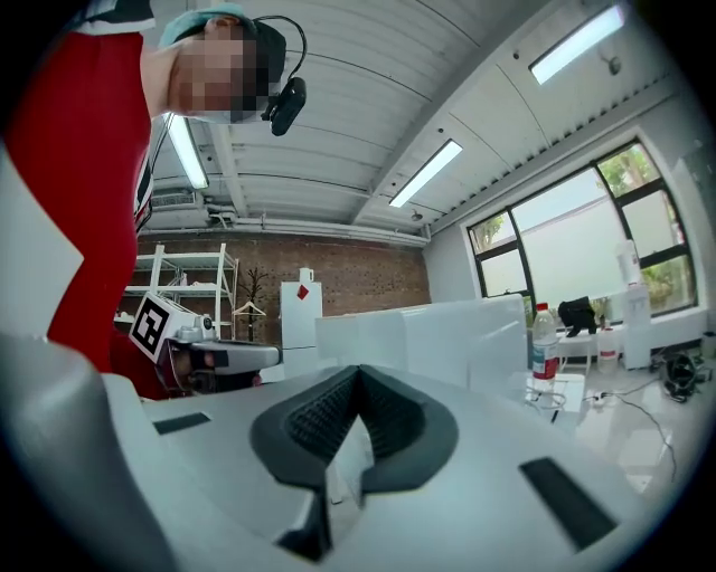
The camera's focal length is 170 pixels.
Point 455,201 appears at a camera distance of 256 centimeters.
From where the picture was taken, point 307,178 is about 194 centimeters away.
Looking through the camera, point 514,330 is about 20 centimeters away.
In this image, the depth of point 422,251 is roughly 367 centimeters.
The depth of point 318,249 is 282 centimeters.
